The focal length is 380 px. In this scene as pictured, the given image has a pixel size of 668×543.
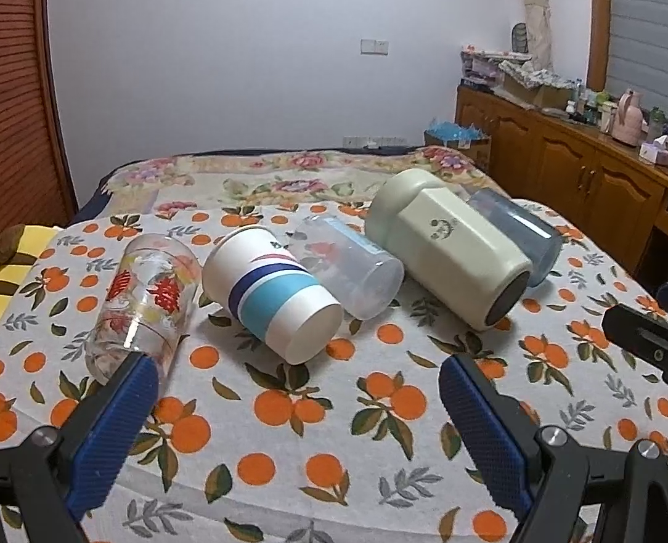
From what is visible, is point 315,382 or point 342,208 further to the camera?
point 342,208

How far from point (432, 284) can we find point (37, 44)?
1.251 m

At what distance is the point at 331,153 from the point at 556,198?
1052mm

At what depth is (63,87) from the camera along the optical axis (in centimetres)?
153.9

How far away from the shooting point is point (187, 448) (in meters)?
0.189

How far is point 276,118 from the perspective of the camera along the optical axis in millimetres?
2021

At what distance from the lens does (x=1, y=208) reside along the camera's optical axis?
0.654 meters

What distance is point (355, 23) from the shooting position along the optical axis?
5.909 feet

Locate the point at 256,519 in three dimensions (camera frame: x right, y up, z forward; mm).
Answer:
(-36, -127, 160)

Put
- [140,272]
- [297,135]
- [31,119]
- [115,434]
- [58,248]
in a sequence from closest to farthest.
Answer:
[115,434]
[140,272]
[58,248]
[31,119]
[297,135]

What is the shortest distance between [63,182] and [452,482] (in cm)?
133.7

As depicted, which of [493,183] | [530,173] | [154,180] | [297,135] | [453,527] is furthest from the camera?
[297,135]

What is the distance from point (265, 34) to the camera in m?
1.724

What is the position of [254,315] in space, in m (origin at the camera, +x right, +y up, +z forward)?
(-0.050, -0.028, 0.234)

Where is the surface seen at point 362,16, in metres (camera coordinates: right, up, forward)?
(0.189, 1.422, 1.783)

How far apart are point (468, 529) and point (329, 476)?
8.4 cm

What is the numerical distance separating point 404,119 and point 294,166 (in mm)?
1221

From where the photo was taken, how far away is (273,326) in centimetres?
22.7

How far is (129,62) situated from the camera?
62.95 inches

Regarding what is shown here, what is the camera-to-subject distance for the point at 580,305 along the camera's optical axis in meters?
0.323

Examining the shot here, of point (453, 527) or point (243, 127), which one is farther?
point (243, 127)

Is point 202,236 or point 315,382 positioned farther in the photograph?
point 202,236

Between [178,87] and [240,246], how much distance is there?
6.445 ft
